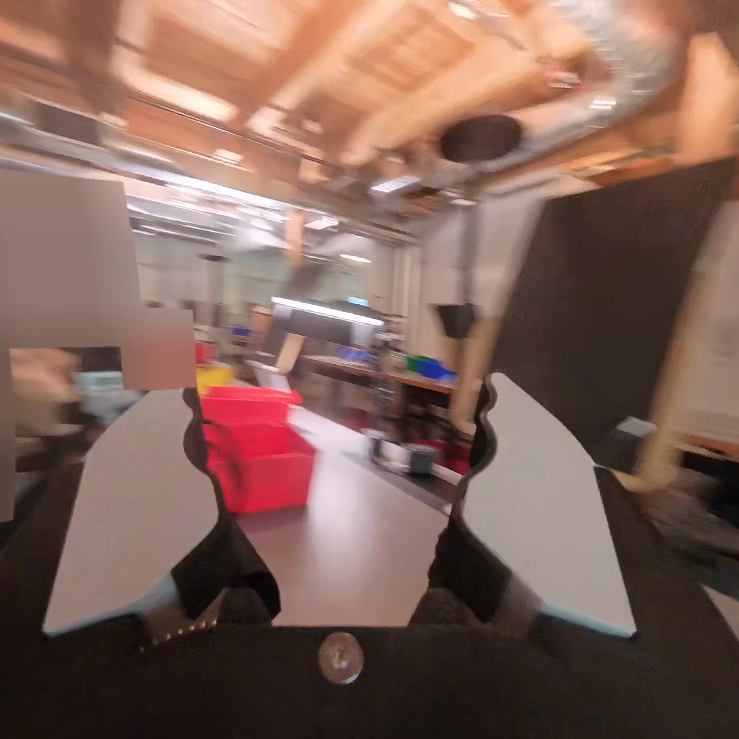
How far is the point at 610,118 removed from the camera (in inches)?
121.32

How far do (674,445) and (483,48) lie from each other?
13.445 feet

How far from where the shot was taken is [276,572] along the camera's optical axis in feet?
1.594

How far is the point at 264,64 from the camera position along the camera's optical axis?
12.695ft

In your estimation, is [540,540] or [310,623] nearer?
[540,540]

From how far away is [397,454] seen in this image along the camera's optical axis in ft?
3.297

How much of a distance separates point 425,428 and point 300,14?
3.430m

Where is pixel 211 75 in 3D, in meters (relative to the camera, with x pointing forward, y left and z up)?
(4.066, 1.646, 2.993)

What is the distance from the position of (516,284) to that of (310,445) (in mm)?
485

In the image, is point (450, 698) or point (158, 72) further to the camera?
point (158, 72)

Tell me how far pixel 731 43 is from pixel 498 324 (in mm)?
2440

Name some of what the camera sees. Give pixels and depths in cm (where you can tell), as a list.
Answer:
- grey worktop [358, 519]: 65.0 cm
- red bin [264, 450]

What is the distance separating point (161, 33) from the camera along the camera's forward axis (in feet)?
11.405

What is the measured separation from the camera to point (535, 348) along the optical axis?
26.69 inches

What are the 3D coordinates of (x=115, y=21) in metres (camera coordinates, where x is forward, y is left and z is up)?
(3.353, 2.191, 2.958)

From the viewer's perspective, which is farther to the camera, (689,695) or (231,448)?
(231,448)

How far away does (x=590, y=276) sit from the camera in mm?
647

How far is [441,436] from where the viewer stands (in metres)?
3.470
